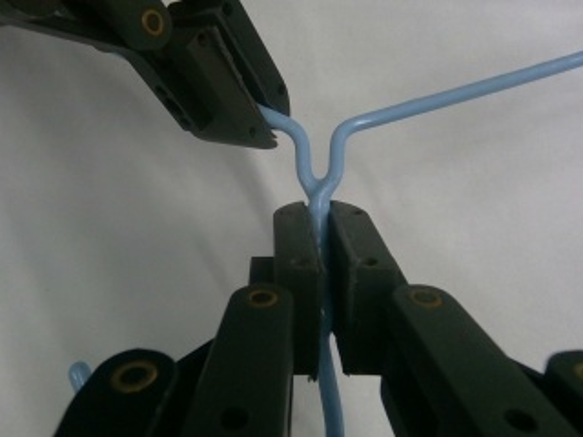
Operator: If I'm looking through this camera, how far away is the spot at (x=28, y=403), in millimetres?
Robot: 131 millimetres.
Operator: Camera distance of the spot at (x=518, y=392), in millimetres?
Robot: 50 millimetres.
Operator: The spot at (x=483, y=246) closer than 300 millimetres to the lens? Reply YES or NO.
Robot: YES.
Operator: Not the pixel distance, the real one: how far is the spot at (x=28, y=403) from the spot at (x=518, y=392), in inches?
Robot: 5.8 inches.
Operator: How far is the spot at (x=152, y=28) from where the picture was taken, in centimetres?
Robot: 7.7 centimetres.
